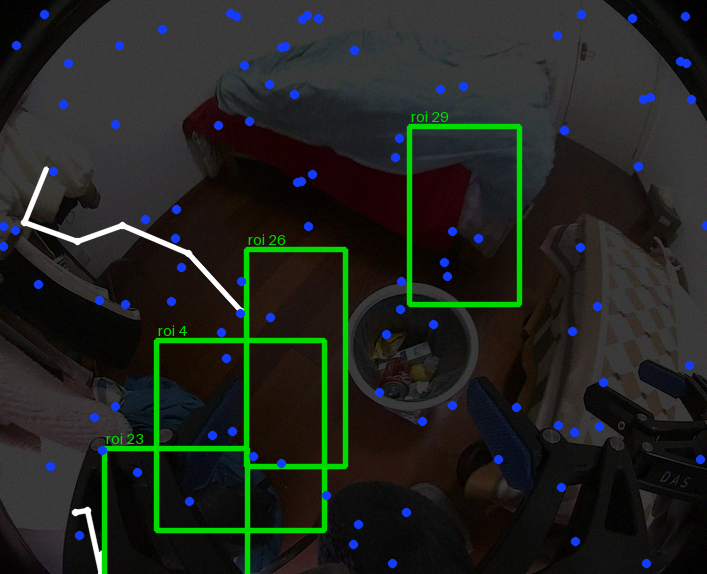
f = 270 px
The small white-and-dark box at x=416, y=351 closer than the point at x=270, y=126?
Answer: yes
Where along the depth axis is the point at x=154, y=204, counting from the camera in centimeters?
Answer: 110.3 cm
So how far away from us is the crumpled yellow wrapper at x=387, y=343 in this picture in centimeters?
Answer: 62.1 cm
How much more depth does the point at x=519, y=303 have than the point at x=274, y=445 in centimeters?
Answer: 15.3 cm
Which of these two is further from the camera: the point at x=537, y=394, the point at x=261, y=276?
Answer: the point at x=261, y=276
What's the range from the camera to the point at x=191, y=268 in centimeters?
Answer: 100.6 cm
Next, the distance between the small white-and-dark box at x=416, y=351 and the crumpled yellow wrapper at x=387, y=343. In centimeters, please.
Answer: 7.3 cm
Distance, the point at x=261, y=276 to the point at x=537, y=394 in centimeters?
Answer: 90.8 cm
